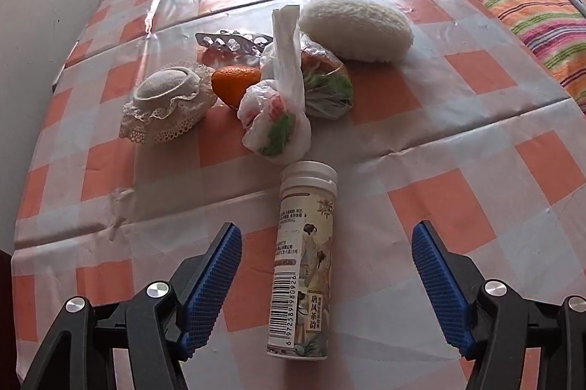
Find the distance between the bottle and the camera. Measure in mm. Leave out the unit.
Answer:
137
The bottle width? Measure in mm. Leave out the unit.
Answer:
28
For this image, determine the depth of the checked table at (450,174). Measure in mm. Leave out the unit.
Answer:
195
